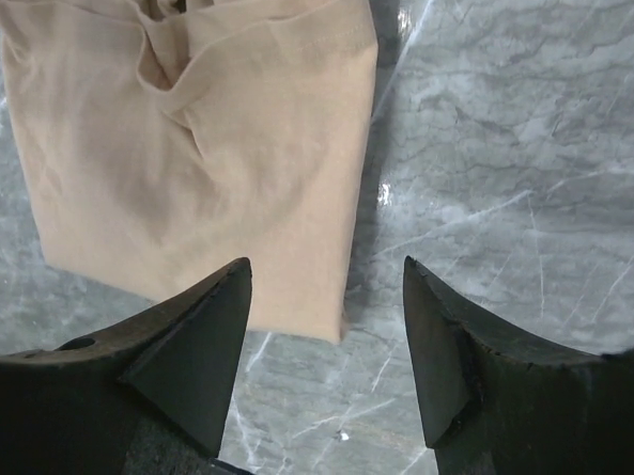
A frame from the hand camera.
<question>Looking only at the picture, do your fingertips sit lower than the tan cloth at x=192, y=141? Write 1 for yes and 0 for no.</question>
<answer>1.</answer>
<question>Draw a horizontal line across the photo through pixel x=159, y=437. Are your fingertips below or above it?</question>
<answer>In the photo, the fingertips are above pixel x=159, y=437.</answer>
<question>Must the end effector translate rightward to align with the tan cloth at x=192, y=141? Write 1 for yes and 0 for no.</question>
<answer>0</answer>
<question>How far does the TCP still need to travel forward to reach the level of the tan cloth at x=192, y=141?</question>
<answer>The approach depth from the fingertips to the tan cloth at x=192, y=141 is about 10.2 cm.</answer>
